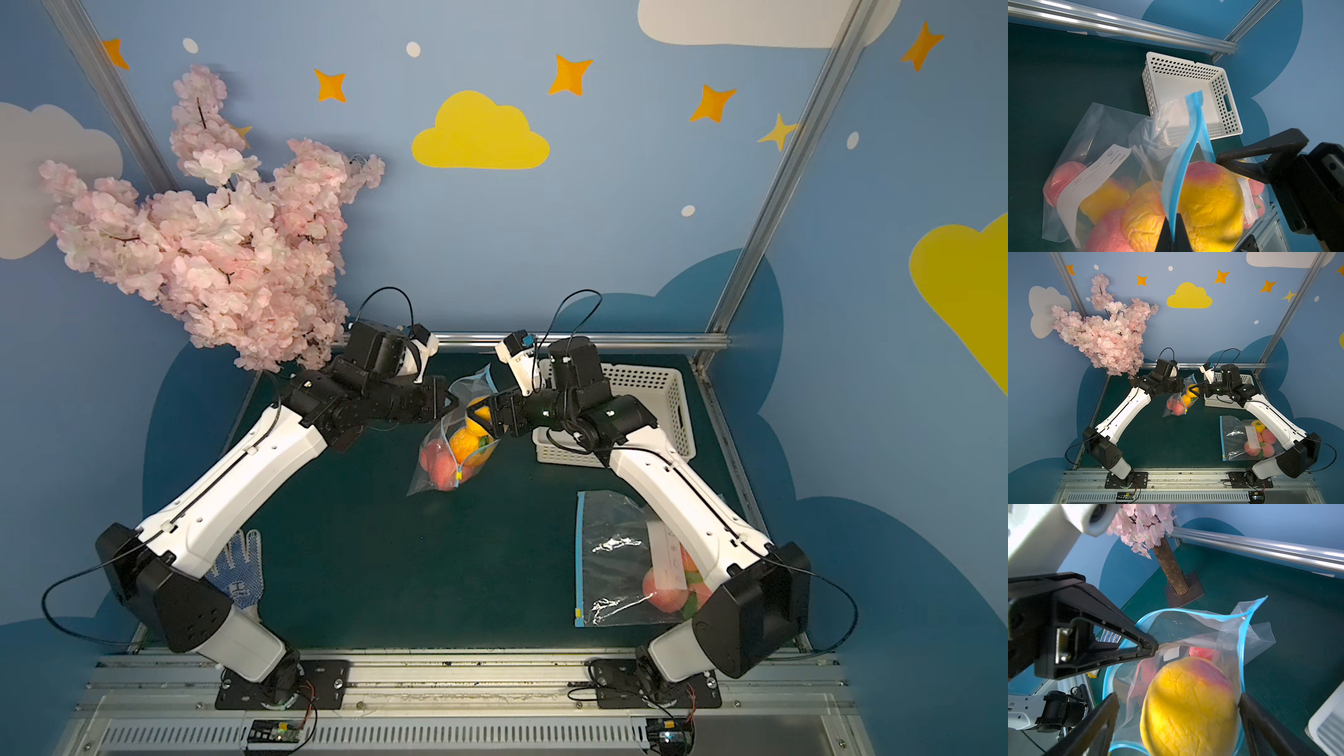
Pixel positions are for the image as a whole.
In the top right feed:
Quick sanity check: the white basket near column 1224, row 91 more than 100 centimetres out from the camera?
No.
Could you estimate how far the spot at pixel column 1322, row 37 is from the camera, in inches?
16.8 inches.
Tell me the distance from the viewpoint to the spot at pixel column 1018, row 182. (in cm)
24.5 centimetres.
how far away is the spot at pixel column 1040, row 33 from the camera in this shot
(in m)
0.332 metres.
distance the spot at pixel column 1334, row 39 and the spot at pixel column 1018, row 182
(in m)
0.805 metres.
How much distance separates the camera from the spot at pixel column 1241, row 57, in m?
0.620 metres.
